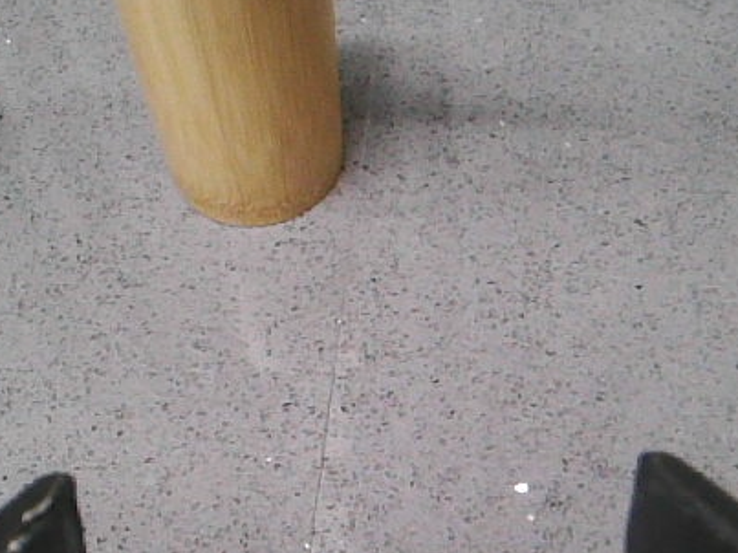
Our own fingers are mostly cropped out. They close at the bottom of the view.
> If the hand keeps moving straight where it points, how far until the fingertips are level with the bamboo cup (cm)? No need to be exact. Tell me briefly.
Around 22 cm to go.
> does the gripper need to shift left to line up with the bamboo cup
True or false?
true
